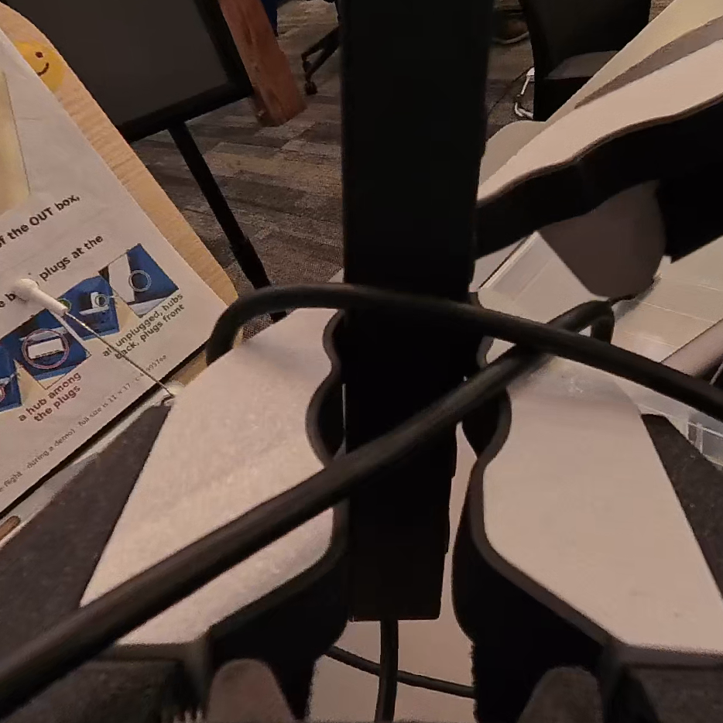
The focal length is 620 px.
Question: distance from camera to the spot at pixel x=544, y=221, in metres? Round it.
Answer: 0.16 m or so.

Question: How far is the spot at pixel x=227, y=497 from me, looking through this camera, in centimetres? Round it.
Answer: Close to 8 cm.

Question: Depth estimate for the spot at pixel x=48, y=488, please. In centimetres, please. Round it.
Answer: Somewhere near 33 cm.

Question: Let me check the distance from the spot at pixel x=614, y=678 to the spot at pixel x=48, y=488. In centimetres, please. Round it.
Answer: ~32 cm

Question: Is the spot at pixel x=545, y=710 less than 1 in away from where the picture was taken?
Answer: no

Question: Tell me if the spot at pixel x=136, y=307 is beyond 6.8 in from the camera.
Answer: yes

